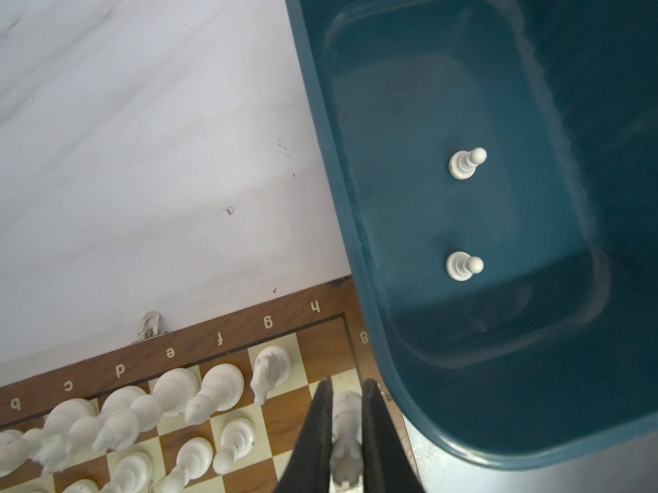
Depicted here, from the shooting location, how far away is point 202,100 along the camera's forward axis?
0.179m

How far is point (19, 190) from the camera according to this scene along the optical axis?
0.580ft

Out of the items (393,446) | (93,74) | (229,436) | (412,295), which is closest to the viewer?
(393,446)

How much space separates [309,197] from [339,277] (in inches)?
2.03

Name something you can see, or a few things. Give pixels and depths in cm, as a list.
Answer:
- table (128,171): 17.6 cm
- board (196,346): 14.9 cm
- small metal clasp (151,326): 16.5 cm

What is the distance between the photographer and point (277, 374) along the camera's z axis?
133 millimetres

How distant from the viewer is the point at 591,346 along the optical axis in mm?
128

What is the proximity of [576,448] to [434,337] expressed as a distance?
0.237 ft

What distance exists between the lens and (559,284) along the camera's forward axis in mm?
156

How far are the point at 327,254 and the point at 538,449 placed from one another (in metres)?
0.120

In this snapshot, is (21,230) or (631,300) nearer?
(631,300)

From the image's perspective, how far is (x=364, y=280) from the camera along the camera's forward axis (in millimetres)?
99

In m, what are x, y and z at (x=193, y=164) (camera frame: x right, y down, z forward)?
(-0.082, -0.047, 0.175)

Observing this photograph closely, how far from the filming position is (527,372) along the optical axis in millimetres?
128

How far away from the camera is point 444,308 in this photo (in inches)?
6.17

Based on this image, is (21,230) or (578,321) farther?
(21,230)

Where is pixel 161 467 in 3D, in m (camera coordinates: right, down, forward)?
(-0.081, 0.101, 0.144)

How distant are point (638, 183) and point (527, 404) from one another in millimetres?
135
